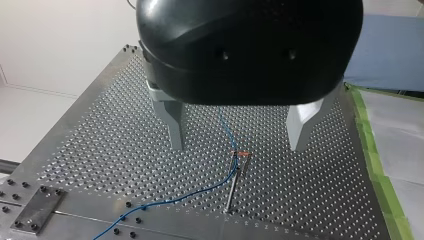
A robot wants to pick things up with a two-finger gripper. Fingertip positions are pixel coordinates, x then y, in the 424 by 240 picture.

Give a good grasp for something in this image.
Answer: [[224, 192], [238, 197]]

